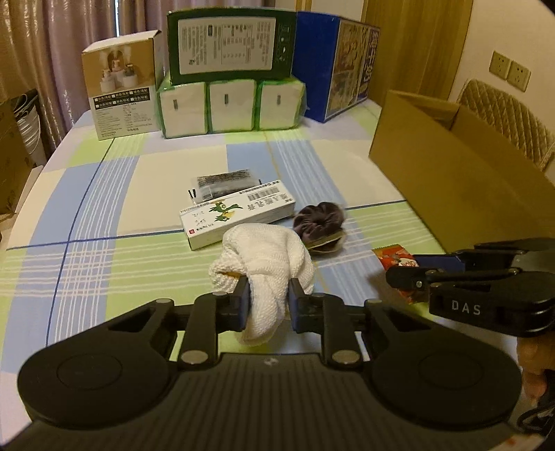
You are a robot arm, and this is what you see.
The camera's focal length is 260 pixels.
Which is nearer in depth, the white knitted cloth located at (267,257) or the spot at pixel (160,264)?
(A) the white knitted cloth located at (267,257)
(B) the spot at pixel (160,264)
A
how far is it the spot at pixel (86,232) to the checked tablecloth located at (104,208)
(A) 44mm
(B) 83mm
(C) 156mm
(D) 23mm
A
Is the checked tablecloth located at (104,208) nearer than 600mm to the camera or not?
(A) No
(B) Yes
B
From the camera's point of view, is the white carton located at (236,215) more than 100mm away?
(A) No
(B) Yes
B
